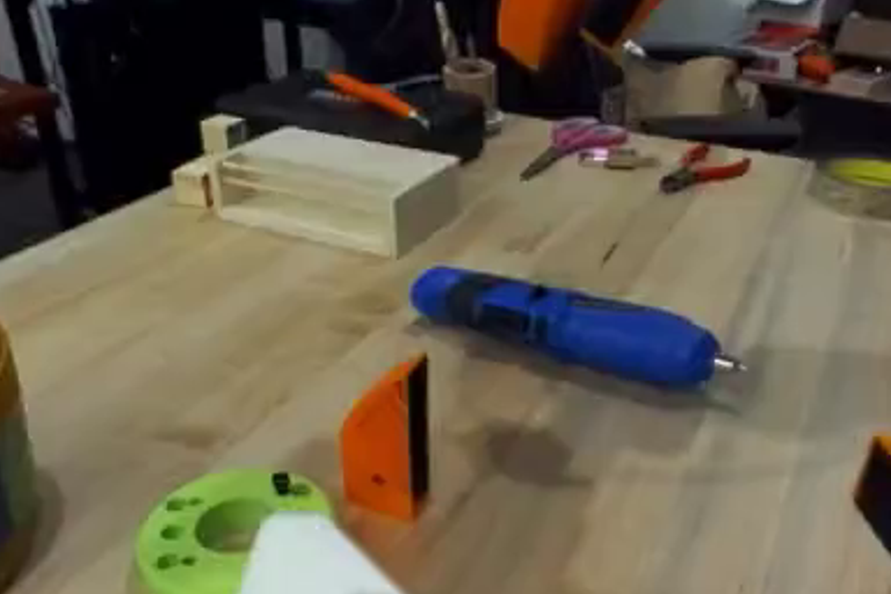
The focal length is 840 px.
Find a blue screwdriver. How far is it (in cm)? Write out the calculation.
Location: (625, 339)
Edges: (410, 293), (744, 365)
Apparent size = sqrt((744 - 410)^2 + (365 - 293)^2) = 342 px
Actual size: about 22.2 cm
Depth = focal length * actual size / apparent size = 840 * 22.2 / 342 = 54.5 cm
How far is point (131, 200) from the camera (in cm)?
223.0
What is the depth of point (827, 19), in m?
2.04
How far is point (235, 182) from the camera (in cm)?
73.4
